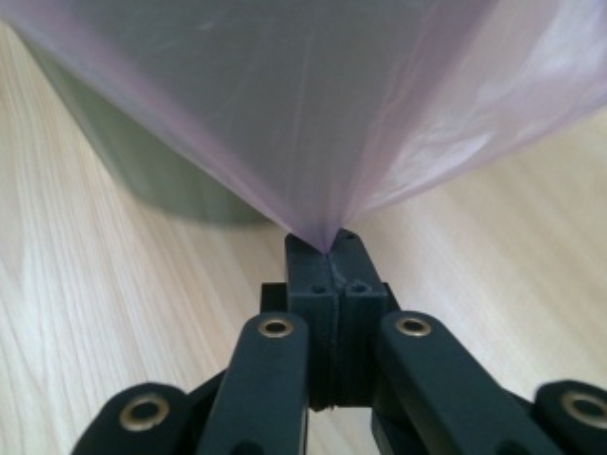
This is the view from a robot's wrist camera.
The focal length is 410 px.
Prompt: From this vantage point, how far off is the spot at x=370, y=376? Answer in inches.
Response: 3.1 in

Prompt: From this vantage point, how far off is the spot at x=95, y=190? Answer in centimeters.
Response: 19.8 cm

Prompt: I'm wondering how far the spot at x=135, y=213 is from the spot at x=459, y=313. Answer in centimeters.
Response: 16.0 cm

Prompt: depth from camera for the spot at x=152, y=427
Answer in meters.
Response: 0.051 m

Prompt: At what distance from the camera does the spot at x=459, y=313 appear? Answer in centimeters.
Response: 19.2 cm

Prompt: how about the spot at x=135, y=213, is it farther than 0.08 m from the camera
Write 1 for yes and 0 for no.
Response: 1

